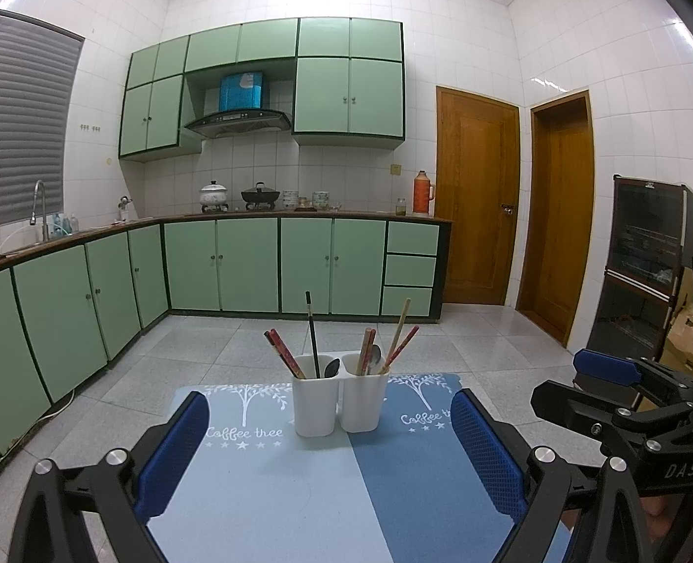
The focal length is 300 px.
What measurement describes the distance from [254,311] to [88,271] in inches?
49.00

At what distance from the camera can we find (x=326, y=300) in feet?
7.086

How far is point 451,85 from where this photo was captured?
7.309 ft

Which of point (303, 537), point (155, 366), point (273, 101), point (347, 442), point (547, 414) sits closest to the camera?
point (547, 414)

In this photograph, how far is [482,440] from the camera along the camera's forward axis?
0.084 meters

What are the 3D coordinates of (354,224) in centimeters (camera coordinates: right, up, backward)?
(5.5, 38.2, -201.6)

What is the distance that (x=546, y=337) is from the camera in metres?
2.072

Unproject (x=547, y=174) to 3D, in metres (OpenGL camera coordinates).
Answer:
(1.928, 1.059, -2.288)

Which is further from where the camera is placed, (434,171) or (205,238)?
(434,171)

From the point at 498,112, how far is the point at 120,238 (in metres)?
3.258

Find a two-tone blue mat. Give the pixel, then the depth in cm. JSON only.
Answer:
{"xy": [280, 501], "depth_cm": 31.2}

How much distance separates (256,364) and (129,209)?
186.4cm

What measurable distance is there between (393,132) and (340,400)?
6.484 feet

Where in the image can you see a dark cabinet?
(645, 276)

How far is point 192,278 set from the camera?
6.815ft

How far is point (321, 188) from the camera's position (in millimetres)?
2449

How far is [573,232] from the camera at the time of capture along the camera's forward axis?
196.9 centimetres

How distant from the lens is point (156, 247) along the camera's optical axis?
1902mm

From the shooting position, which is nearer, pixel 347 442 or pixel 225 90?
pixel 347 442
